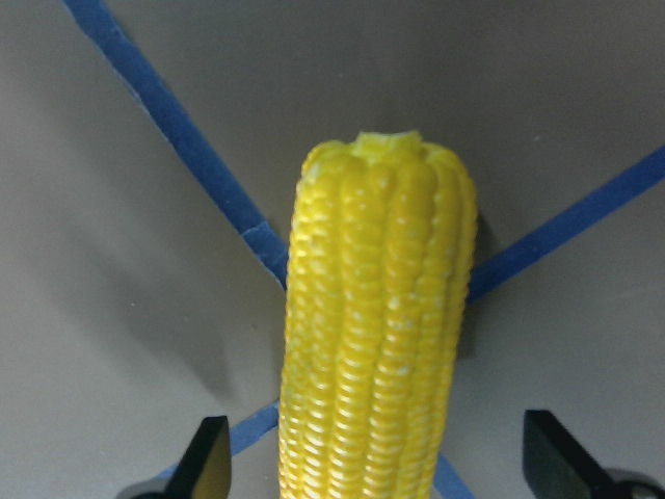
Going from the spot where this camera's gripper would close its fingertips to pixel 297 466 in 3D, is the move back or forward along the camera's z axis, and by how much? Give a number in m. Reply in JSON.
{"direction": "back", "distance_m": 0.022}

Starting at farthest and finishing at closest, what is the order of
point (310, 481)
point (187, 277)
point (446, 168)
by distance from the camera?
point (187, 277) > point (310, 481) > point (446, 168)

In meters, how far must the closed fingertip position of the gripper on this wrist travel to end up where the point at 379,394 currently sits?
0.041

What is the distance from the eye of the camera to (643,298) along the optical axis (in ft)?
0.555

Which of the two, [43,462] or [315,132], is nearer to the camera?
[315,132]

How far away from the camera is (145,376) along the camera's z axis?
0.567ft

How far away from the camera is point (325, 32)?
0.146 metres

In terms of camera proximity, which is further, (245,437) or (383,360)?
(245,437)

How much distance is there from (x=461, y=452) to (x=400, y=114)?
12.7 centimetres

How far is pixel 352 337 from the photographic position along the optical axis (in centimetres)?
12.2

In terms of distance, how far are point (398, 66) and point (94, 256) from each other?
0.117m

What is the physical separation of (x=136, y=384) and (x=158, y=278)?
4.2 cm

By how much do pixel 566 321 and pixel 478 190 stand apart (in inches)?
2.30

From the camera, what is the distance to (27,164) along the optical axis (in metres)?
0.153

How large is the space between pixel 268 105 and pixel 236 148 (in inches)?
0.66

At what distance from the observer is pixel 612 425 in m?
0.182

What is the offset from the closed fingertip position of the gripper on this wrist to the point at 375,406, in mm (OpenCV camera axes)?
(-2, -17, -35)

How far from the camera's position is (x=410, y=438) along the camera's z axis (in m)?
0.129

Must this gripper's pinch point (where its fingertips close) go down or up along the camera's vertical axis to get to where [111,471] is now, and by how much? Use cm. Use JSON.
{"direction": "down", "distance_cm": 2.6}

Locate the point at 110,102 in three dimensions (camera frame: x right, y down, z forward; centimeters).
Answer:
(-7.0, -4.5, 14.8)

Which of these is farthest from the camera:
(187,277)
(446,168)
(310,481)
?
(187,277)

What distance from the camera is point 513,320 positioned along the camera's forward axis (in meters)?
0.170

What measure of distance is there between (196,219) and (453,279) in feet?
0.283

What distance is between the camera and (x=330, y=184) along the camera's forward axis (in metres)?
0.114

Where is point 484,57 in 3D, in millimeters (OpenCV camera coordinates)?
(46, -59, 149)

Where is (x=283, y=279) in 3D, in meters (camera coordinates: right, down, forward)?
(-0.018, 0.010, 0.165)

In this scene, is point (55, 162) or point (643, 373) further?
point (643, 373)
